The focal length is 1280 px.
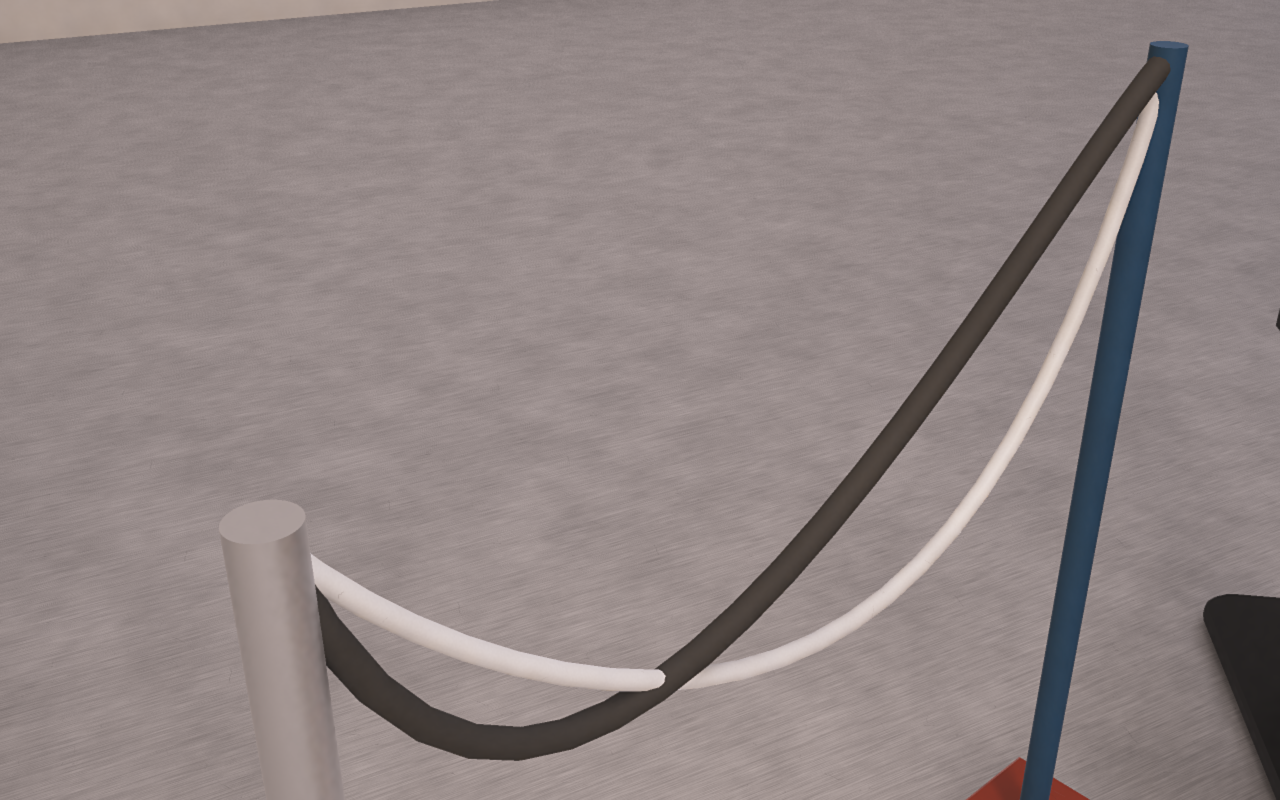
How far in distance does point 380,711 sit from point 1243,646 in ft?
2.226

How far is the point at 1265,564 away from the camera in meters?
0.933

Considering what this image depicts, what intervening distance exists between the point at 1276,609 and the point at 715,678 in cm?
59.3

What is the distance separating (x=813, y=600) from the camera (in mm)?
894

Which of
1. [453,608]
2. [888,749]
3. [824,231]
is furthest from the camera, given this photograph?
[824,231]

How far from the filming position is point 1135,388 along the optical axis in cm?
119.3

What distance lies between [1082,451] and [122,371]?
3.130ft

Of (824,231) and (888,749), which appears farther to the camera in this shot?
(824,231)

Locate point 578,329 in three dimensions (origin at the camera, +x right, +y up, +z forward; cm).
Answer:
(-6.3, 7.3, 132.0)

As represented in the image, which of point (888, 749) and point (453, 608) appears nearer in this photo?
point (888, 749)

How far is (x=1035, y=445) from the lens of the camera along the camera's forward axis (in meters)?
1.095

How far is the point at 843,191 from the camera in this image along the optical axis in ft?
5.702

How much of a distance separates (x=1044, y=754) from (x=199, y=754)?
0.479m

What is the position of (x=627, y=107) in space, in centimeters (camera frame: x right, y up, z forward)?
(-2.1, 49.2, 215.9)

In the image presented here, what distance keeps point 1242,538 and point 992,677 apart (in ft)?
0.917

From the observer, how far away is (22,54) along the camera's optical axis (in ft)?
8.401

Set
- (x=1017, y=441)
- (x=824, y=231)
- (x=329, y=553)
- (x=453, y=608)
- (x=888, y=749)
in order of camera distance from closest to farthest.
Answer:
(x=1017, y=441), (x=888, y=749), (x=453, y=608), (x=329, y=553), (x=824, y=231)

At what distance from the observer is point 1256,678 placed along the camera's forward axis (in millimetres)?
802

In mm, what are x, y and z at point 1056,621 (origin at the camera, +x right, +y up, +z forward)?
(202, -108, 623)

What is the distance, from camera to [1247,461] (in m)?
1.069

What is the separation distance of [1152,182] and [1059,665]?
0.245 metres

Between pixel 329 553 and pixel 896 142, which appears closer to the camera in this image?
pixel 329 553

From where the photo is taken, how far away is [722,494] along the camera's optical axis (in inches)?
40.29
